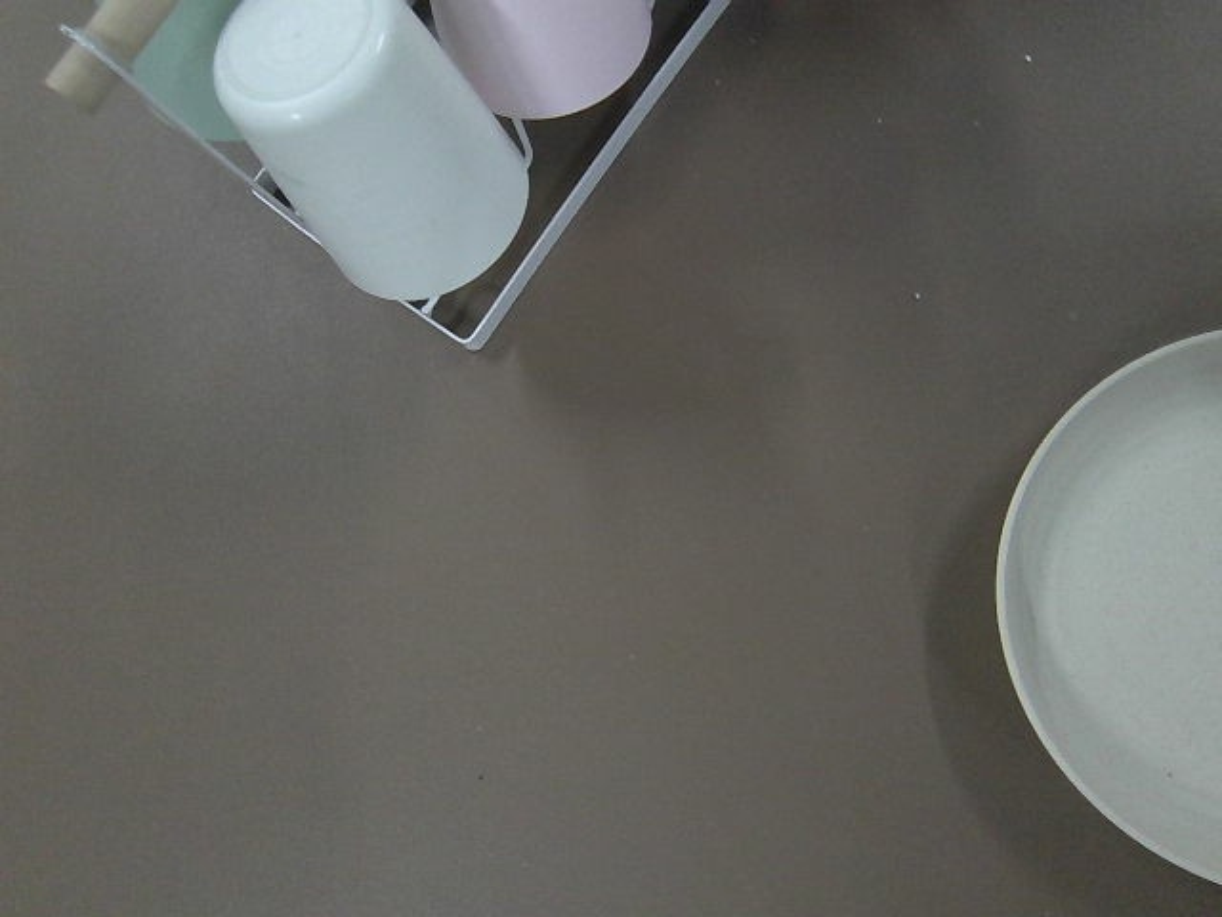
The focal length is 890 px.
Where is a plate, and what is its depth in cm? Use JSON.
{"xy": [1110, 562], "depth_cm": 33.7}
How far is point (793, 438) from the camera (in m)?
0.364
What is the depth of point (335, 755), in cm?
37.7
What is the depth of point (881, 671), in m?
0.347
